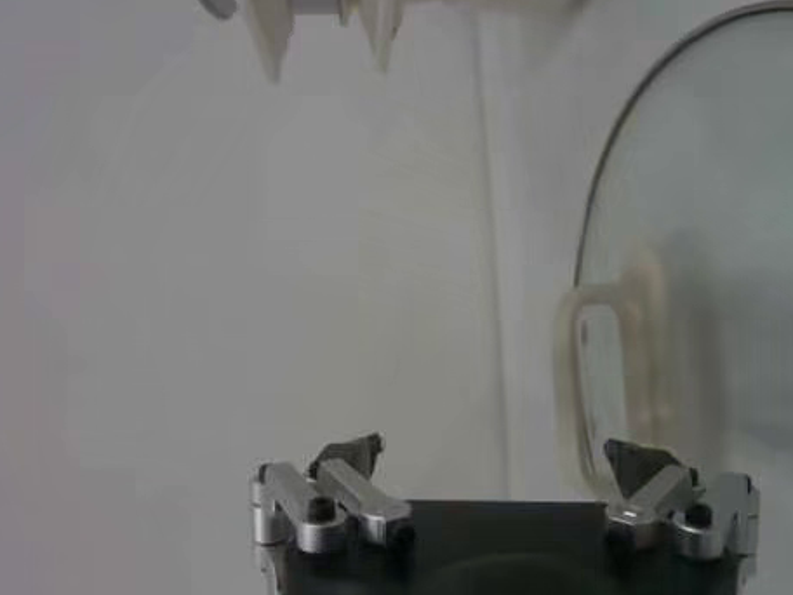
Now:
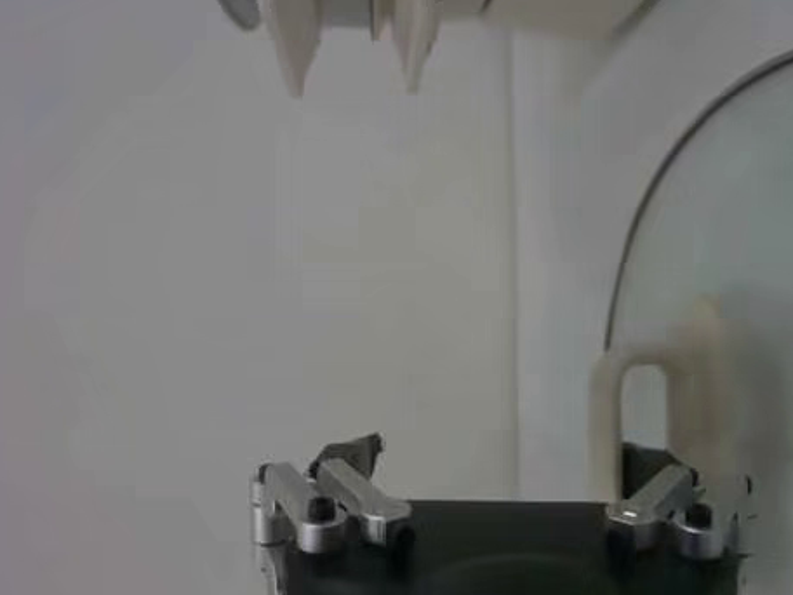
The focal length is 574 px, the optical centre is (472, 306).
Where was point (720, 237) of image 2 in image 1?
[668, 188]
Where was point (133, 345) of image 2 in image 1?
[133, 332]
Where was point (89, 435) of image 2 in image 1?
[98, 420]
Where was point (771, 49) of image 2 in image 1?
[699, 16]
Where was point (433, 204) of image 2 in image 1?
[413, 180]
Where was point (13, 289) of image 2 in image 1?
[13, 285]
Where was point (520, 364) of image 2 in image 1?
[504, 328]
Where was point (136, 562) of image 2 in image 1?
[153, 536]
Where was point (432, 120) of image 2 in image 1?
[406, 100]
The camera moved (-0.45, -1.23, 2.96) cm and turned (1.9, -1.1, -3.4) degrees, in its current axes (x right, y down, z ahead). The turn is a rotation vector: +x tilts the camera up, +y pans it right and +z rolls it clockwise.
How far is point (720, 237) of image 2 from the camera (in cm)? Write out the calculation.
Match in image 1: (668, 188)
Lens distortion: small
With the camera's turn undone = (668, 188) rotated by (-1.9, 1.1, 3.4) degrees = (685, 219)
Parallax in x = 685 − 720 = -35 px
Pixels from centre = 685 − 472 = 213 px
Depth = (focal length × move right − pixels from centre × move ahead) / parallax = (574 × (-0.45) − 213 × 2.96) / (-35) = (-258.3 − 630.48) / (-35) = -888.78 / (-35) = 25.4 cm
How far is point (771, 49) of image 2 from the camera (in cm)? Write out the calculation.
Match in image 1: (699, 16)
Lens distortion: small
With the camera's turn undone = (699, 16) rotated by (-1.9, 1.1, 3.4) degrees = (724, 51)
Parallax in x = 724 − 771 = -47 px
Pixels from centre = 724 − 472 = 252 px
Depth = (focal length × move right − pixels from centre × move ahead) / parallax = (574 × (-0.45) − 252 × 2.96) / (-47) = (-258.3 − 745.92) / (-47) = -1004.22 / (-47) = 21.4 cm
